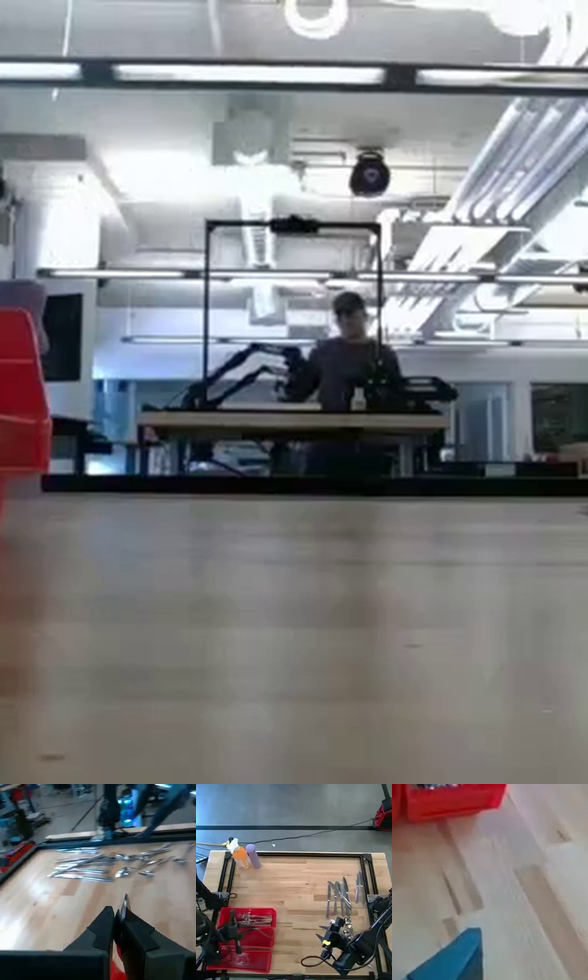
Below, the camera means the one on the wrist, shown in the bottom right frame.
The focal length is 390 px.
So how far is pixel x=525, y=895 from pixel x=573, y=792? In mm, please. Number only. 182
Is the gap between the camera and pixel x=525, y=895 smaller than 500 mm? yep
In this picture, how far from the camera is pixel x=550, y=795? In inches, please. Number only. 18.7
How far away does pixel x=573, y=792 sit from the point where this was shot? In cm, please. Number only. 48.8
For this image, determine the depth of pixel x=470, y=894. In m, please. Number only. 0.366
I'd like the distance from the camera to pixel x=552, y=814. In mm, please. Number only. 455
